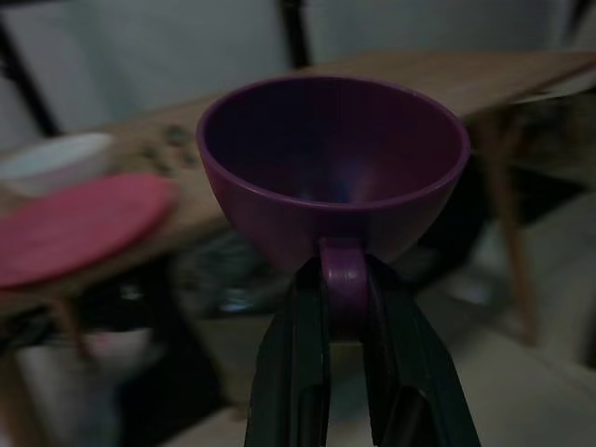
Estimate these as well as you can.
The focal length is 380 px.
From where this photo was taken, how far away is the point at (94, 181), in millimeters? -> about 494 millimeters
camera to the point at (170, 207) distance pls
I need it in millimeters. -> about 440 millimeters
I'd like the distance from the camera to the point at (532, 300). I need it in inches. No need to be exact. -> about 34 inches
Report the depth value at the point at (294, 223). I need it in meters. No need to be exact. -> about 0.11 meters
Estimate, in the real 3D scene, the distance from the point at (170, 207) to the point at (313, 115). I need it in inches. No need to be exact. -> about 12 inches
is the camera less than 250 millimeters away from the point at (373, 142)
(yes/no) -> yes
